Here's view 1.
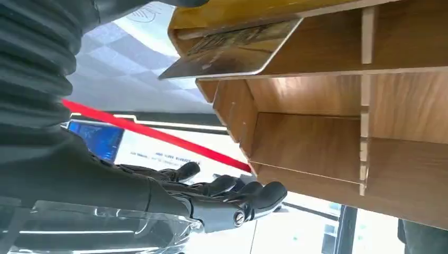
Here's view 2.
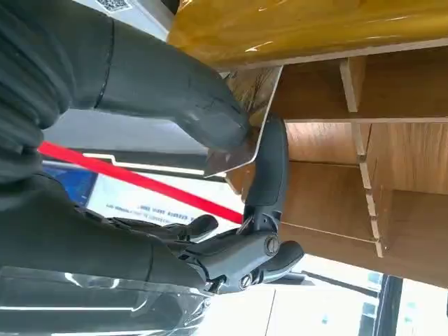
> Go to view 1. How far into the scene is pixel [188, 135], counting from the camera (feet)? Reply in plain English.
The depth of pixel [188, 135] is 12.9 feet.
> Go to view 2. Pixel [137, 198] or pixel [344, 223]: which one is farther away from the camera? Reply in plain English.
Of pixel [137, 198] and pixel [344, 223], the one farther from the camera is pixel [137, 198].
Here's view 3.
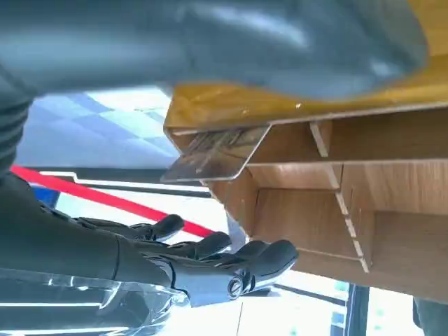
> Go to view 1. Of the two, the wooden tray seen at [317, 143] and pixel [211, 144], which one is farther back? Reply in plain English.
Comparing pixel [211, 144] and the wooden tray seen at [317, 143], the more distant object is pixel [211, 144].
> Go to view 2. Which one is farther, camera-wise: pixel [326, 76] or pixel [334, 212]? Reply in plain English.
Between pixel [326, 76] and pixel [334, 212], the one lying at greater depth is pixel [334, 212].
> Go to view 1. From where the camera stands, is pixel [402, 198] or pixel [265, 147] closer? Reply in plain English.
Comparing pixel [402, 198] with pixel [265, 147], the nearer to the camera is pixel [402, 198].
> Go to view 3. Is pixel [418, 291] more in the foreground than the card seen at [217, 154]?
no
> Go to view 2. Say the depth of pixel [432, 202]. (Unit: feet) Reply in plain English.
The picture puts pixel [432, 202] at a depth of 0.7 feet.
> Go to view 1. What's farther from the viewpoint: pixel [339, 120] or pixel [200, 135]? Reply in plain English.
Between pixel [339, 120] and pixel [200, 135], the object deeper in the scene is pixel [200, 135].
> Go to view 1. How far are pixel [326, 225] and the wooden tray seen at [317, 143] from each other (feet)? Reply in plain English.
A straight line from pixel [326, 225] to the wooden tray seen at [317, 143] would be 10.9 feet long.
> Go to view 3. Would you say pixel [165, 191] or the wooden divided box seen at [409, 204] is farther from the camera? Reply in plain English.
Between pixel [165, 191] and the wooden divided box seen at [409, 204], the one lying at greater depth is pixel [165, 191].
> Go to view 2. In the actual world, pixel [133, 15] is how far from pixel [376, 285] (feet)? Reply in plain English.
Straight-line distance, pixel [133, 15] to pixel [376, 285]: 11.1 feet.
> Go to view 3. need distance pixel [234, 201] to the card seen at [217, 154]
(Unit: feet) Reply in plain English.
The Euclidean distance from pixel [234, 201] to the card seen at [217, 154] measures 0.4 feet.
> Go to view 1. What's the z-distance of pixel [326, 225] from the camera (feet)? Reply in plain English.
Relative to the camera, pixel [326, 225] sits at a depth of 9.9 feet.
